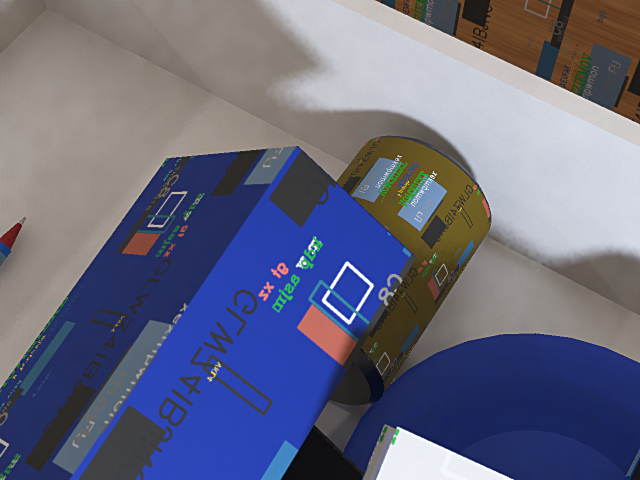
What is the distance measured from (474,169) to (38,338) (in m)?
0.22

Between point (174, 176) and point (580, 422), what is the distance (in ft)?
0.72

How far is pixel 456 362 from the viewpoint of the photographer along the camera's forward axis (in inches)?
20.03

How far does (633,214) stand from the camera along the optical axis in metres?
0.49

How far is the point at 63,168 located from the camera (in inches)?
23.15

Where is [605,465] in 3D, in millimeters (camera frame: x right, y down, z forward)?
(130, 103, 502)

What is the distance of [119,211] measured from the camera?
1.884ft

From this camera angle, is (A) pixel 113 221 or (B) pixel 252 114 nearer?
(A) pixel 113 221

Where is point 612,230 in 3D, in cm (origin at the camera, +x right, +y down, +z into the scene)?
(13.5, -0.4, 50.8)

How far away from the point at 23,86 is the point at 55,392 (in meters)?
0.28

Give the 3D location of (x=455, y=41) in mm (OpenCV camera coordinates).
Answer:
(60, -87, 484)

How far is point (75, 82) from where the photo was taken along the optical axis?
2.029ft

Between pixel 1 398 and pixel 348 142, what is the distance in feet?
0.76

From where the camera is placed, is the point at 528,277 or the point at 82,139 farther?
the point at 82,139

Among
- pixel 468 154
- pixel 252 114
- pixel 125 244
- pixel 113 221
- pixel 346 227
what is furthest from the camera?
pixel 252 114

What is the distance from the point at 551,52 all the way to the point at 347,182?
0.46 m

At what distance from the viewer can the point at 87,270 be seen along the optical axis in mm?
450

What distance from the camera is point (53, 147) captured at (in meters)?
0.59

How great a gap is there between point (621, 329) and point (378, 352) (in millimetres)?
145

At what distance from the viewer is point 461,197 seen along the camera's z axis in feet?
1.64

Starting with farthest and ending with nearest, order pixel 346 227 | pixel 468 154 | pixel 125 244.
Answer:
pixel 468 154, pixel 125 244, pixel 346 227

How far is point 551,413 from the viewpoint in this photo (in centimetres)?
51.1

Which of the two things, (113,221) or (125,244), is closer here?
(125,244)
